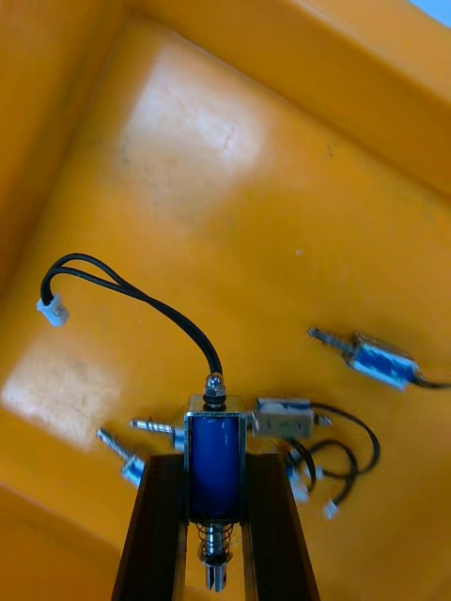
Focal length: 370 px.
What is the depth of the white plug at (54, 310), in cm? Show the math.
Actual size ~ 1.1 cm
Opposite edges: (44, 315), (63, 306)
Size in the image = sqrt((63 - 44)**2 + (315 - 306)**2) = 21 px
Depth = focal length * actual size / size in the image = 370 * 1.1 / 21 = 19.4 cm
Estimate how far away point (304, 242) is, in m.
0.179
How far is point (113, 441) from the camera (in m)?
0.208
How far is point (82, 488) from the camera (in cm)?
21.9
